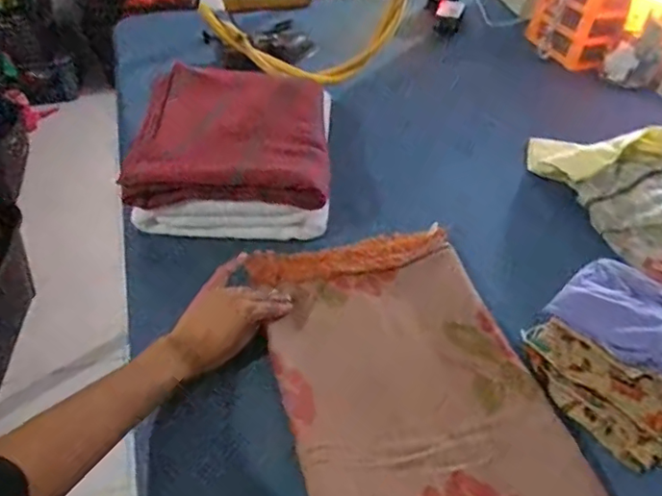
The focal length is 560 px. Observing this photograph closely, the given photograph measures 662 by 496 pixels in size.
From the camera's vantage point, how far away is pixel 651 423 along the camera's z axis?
0.531m

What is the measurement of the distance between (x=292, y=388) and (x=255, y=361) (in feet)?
0.160

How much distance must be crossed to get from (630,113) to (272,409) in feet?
3.073

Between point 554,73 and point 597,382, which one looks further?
point 554,73

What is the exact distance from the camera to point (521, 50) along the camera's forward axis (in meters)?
1.213

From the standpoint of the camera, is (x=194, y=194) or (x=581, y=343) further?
(x=194, y=194)

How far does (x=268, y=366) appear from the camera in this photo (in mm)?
584

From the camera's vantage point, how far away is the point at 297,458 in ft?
1.689

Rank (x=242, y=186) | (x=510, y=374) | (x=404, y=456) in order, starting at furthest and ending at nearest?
(x=242, y=186) → (x=510, y=374) → (x=404, y=456)

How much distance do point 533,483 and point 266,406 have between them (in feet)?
0.832

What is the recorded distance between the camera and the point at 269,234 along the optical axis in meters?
0.722

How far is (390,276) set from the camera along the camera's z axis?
68.3 centimetres

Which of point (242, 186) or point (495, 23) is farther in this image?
point (495, 23)

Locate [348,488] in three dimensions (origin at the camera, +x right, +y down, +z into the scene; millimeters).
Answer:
(15, 212, 494)

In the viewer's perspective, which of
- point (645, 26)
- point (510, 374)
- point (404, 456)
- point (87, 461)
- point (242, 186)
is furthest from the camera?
point (645, 26)

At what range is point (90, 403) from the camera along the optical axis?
0.443m

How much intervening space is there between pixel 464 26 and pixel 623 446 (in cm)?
100.1

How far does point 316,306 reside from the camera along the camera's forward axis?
2.111 feet

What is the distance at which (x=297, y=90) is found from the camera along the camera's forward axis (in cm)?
83.4

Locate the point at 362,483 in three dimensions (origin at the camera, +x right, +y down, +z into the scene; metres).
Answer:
(0.027, 0.209, 0.498)

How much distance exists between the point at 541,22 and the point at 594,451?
35.76 inches

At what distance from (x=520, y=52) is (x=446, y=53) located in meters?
0.152

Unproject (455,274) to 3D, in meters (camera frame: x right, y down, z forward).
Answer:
(0.146, 0.031, 0.663)
